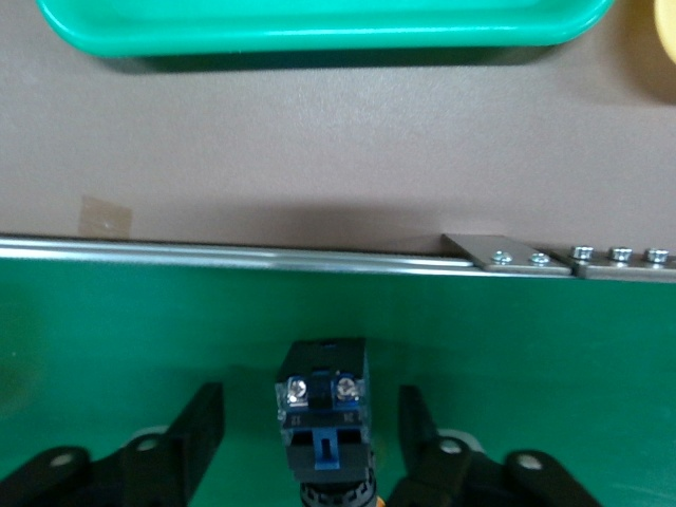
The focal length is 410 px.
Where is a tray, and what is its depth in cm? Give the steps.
Position in the image: (101, 26)
Edges: (53, 28), (588, 28)
Size in the image = 588 - 53 = 535 px
Real size: about 23.3 cm
Depth = focal length * real size / size in the image = 410 * 23.3 / 535 = 17.9 cm
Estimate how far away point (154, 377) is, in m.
0.168
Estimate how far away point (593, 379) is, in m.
0.162
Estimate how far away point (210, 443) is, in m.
0.141
